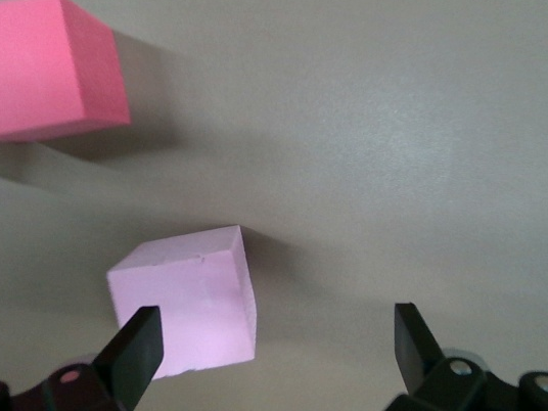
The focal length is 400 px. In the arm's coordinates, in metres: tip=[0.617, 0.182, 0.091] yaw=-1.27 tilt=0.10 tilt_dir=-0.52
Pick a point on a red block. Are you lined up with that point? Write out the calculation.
Red block: pixel (43, 63)
Spot straight below the gripper: (276, 251)
Error right in the image ~ -0.108 m
Error up in the image ~ 0.109 m
Image right, in the arm's axes = (cos(yaw), sin(yaw)) = (cos(-1.27), sin(-1.27)) = (0.296, -0.955)
Image up, in the arm's axes = (-sin(yaw), cos(yaw)) = (0.955, 0.296)
Move = error right * image right + error up * image up = -0.108 * (0.296, -0.955) + 0.109 * (0.955, 0.296) = (0.072, 0.135) m
Goal = tip + move = (0.617, 0.182) + (0.072, 0.135) = (0.689, 0.317) m
Length of the move = sqrt(0.072**2 + 0.135**2) = 0.153 m
Lined up (within 0.02 m)? 0.153 >= 0.02, so no
